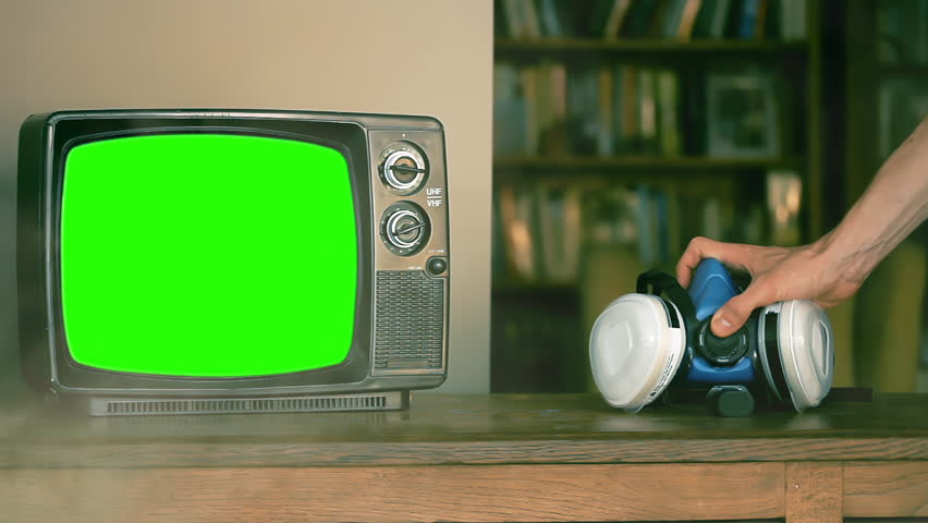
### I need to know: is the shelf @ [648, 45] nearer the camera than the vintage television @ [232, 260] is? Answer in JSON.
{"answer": false}

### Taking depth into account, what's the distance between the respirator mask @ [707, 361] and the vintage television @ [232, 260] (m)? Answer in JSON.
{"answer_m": 0.405}

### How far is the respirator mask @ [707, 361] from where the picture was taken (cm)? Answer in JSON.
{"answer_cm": 110.4}

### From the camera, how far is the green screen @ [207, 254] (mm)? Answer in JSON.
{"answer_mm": 1092}

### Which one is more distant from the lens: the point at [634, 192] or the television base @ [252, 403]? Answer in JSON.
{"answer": "point at [634, 192]"}

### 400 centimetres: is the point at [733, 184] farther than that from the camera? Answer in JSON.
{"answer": false}

